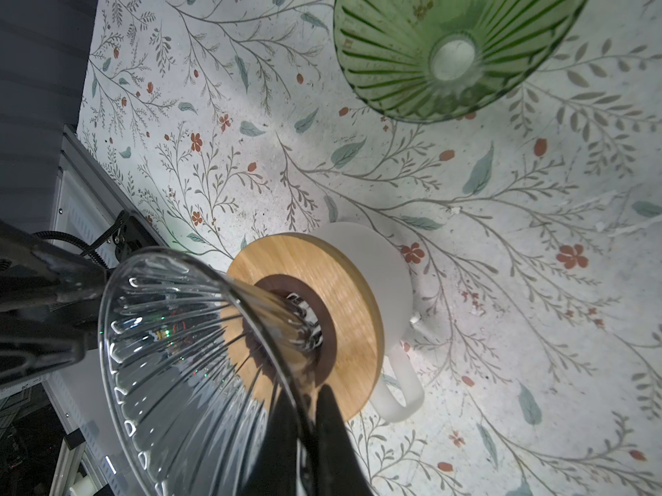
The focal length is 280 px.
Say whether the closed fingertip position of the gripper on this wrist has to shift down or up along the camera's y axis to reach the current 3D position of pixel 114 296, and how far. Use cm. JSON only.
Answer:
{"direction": "up", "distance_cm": 3.1}

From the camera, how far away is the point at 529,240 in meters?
0.182

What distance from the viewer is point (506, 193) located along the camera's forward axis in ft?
0.601

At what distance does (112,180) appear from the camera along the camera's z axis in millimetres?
368

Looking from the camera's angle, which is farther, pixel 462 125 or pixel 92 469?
pixel 92 469

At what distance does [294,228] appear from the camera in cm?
25.3

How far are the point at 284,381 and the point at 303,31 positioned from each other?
24.7 centimetres

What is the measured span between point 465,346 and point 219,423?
0.165 metres

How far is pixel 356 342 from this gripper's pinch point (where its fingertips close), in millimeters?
42

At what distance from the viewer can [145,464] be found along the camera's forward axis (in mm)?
119

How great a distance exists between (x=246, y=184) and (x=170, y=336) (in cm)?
17.3

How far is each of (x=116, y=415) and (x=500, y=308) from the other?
0.222 metres

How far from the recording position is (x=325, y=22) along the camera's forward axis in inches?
8.42

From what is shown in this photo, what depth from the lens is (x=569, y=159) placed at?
16.9 cm

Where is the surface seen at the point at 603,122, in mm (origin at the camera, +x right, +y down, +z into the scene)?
(144, -63, 161)

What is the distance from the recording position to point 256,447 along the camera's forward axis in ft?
0.412

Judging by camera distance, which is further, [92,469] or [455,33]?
[92,469]

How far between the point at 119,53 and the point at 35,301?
0.360 m

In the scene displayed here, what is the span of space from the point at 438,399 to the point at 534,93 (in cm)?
20.0

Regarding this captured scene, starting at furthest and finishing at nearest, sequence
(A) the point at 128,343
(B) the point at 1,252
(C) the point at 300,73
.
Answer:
(C) the point at 300,73 > (A) the point at 128,343 > (B) the point at 1,252

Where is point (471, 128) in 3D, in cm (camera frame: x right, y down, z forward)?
(8.9, -7.2, 18.5)

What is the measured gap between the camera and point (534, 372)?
191 millimetres

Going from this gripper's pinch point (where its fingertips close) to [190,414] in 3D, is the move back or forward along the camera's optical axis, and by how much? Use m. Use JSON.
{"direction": "forward", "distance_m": 0.036}

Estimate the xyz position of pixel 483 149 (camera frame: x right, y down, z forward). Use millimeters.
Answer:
(96, -59, 184)

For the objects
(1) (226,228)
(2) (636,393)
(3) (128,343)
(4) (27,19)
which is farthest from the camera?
(4) (27,19)

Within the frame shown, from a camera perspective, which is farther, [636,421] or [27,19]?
[27,19]

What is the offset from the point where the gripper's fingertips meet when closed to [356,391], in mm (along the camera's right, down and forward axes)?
(20, 15, 40)
